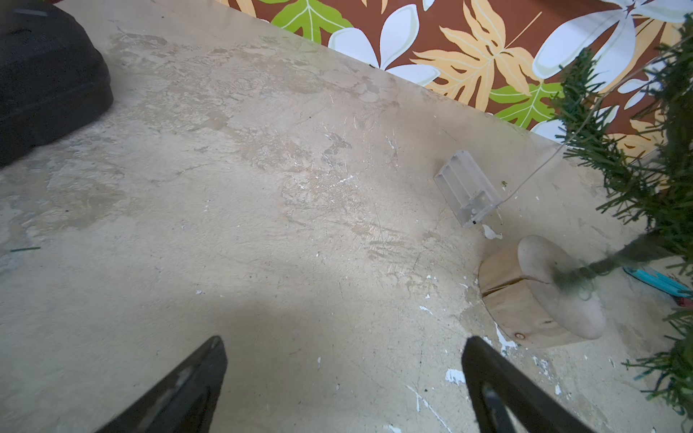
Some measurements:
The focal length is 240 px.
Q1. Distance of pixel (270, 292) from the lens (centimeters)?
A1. The depth is 18.6 cm.

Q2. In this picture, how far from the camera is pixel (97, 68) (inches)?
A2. I'd estimate 7.7 in.

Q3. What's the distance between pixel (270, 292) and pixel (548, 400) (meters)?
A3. Best guess: 0.165 m.

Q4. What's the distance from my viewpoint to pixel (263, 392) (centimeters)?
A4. Roughly 15.3 cm.

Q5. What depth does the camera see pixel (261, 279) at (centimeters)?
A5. 19.0 cm from the camera.

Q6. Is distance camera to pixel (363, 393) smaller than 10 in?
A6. Yes.

